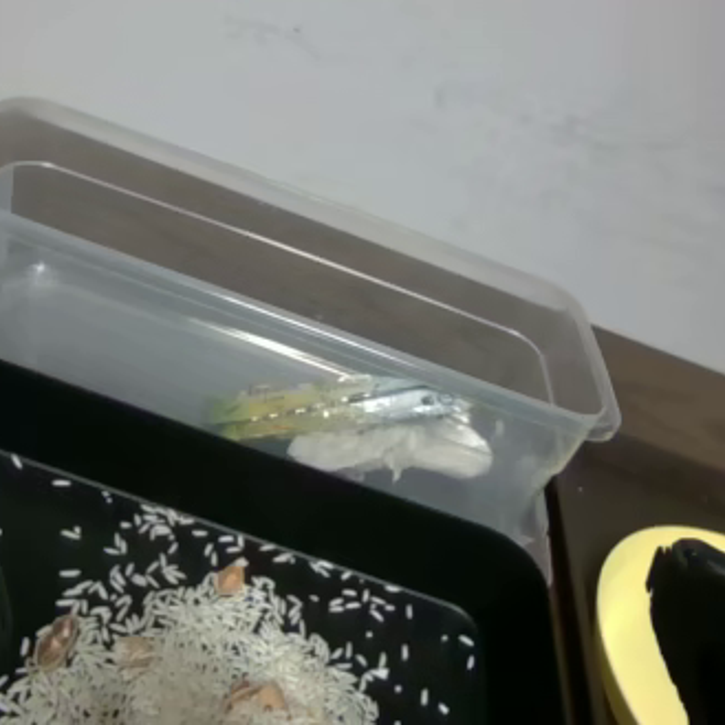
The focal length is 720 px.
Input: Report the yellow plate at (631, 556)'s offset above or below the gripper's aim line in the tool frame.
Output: 18cm down
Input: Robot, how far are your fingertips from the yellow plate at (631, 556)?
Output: 30cm
